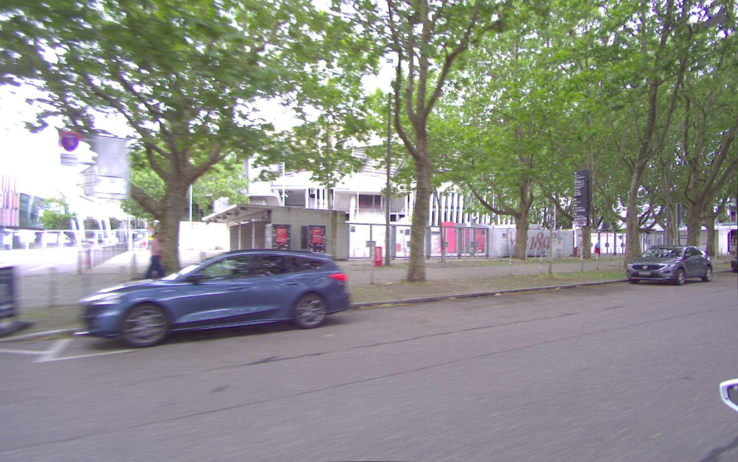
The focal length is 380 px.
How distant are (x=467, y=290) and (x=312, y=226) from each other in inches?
535

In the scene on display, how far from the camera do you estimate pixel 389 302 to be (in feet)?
33.2

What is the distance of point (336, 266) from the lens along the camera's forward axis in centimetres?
766

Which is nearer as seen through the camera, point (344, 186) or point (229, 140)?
point (229, 140)

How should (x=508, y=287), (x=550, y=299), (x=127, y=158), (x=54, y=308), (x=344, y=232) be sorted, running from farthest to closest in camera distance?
(x=344, y=232), (x=508, y=287), (x=550, y=299), (x=54, y=308), (x=127, y=158)

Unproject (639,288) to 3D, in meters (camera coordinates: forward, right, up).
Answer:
(12.46, 8.82, -1.73)

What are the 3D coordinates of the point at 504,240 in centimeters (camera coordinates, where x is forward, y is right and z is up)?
(3447, 1208, -59)

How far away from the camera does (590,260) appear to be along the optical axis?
2541 cm

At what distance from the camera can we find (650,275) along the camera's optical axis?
15.1m

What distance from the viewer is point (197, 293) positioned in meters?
6.23

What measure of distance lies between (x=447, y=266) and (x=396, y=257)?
6.68 metres

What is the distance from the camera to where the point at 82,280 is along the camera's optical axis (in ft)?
42.0

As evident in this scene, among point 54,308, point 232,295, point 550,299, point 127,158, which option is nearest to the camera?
point 232,295

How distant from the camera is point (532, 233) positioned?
120ft

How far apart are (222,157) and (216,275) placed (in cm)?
1699

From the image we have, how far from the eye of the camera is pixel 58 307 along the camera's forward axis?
852 centimetres

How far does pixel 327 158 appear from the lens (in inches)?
732

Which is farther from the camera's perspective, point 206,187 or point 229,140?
point 206,187

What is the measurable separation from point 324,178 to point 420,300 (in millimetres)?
10768

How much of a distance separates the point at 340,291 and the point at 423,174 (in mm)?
6819

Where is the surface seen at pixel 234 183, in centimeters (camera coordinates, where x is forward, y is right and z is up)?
(6646, -2419, 858)

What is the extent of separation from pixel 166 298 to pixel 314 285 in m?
2.50

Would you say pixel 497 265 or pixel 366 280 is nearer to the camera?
pixel 366 280
